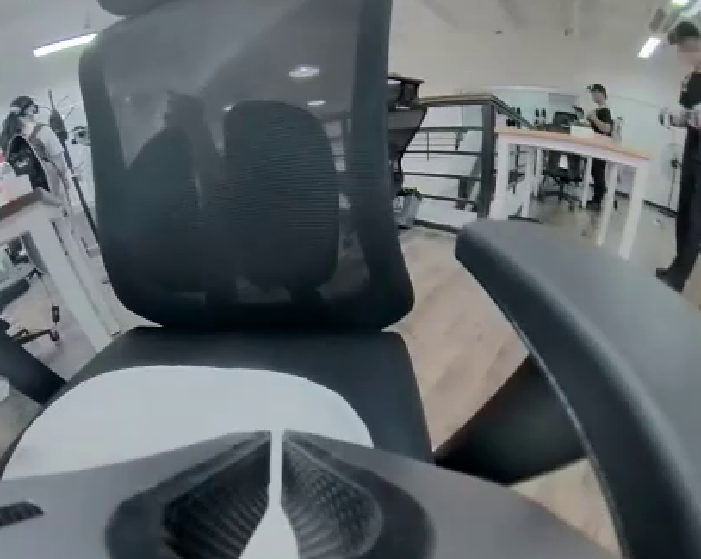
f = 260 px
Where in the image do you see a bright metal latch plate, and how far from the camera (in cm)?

No bright metal latch plate in view, so I can't say.

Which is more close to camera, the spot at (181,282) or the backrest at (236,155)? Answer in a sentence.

The backrest at (236,155) is nearer.

